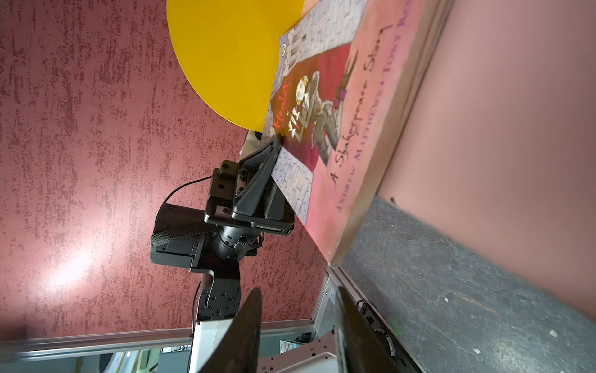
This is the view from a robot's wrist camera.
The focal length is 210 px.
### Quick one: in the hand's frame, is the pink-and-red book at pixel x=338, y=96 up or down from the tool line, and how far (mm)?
Move 75 mm up.

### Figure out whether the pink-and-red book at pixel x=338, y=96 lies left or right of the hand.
Confirmed: right.

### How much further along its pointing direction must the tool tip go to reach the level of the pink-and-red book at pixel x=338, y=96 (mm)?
It's 53 mm.

